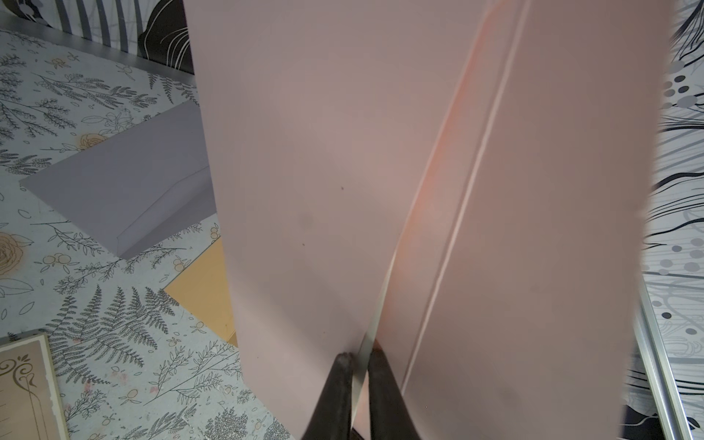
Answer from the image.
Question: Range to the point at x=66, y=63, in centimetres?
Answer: 30.5

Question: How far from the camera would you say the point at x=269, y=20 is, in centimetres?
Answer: 6.7

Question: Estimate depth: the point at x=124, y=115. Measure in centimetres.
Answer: 33.4

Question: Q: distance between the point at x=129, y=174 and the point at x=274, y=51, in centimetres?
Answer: 37.5

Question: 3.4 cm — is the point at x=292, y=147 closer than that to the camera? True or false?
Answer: false

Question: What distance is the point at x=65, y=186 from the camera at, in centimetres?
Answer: 28.3

